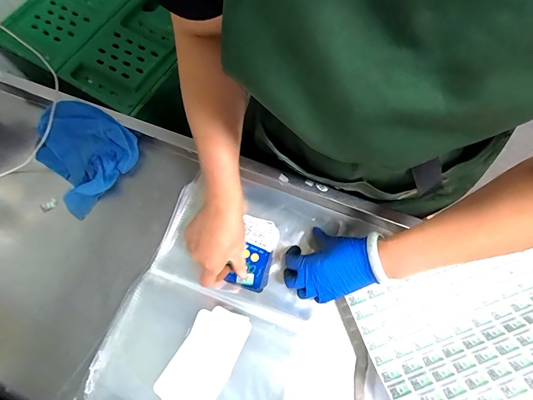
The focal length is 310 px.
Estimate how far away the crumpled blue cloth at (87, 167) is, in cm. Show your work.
Endpoints: (136, 137), (67, 209)
Actual size ≈ 16.7 cm
Apparent size = √((136 − 67)² + (209 − 137)²) = 100 px
Distance from the camera = focal length × actual size / apparent size = 310 × 16.7 / 100 = 51.8 cm
